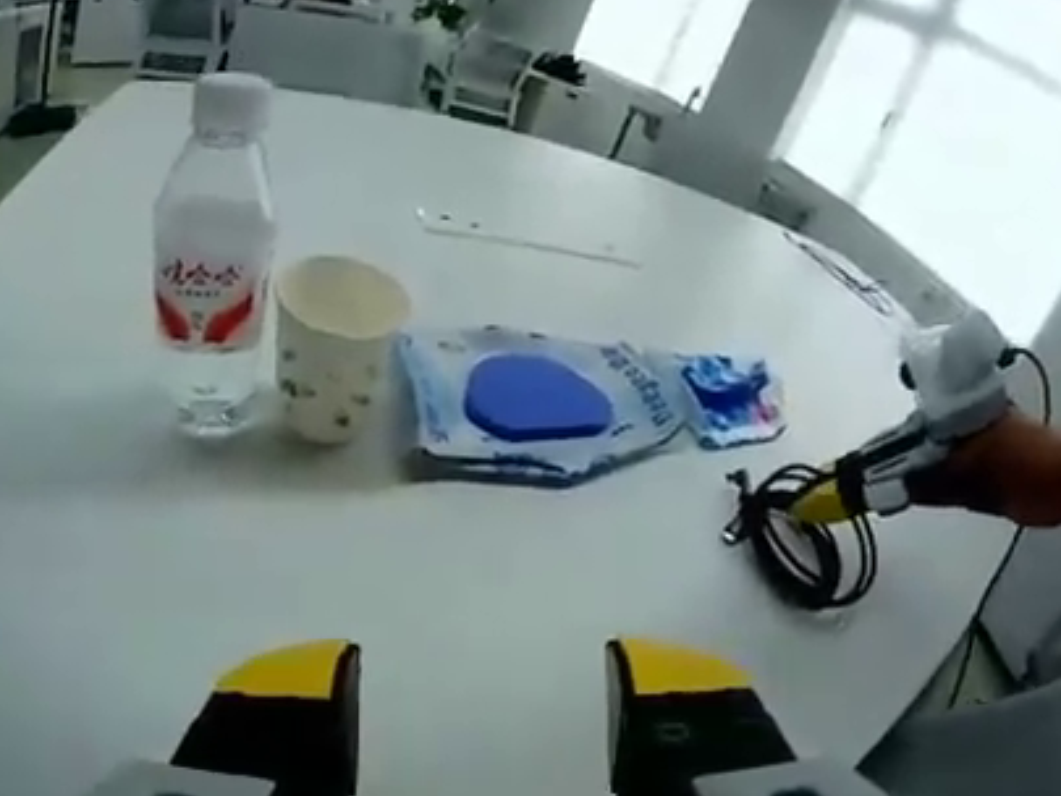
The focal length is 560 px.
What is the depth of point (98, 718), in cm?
14.3
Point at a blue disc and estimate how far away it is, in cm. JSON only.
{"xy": [517, 396], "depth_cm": 35.2}
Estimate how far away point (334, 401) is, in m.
0.262
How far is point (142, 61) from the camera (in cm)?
191.3
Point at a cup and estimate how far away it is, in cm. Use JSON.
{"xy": [344, 310], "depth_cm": 26.6}
